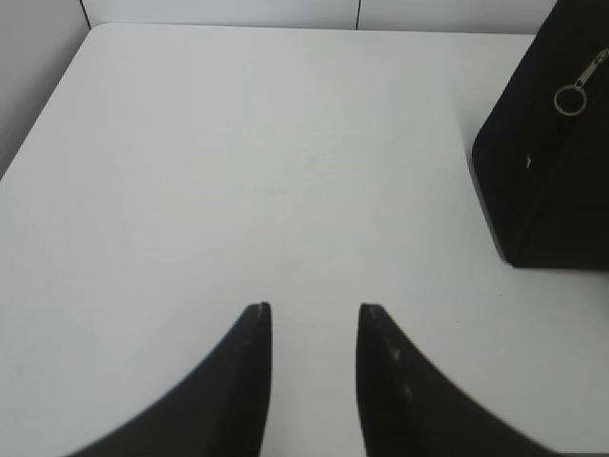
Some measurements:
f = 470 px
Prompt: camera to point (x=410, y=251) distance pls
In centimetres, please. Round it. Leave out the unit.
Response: 43

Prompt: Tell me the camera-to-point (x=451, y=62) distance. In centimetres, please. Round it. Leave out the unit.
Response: 64

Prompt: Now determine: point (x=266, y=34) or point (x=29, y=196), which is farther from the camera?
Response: point (x=266, y=34)

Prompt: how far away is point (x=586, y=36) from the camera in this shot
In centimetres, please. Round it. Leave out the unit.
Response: 34

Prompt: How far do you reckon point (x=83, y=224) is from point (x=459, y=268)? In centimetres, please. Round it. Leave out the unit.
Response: 35

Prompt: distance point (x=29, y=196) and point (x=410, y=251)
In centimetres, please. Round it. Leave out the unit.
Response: 37

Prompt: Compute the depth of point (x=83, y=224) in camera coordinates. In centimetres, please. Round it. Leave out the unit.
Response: 44

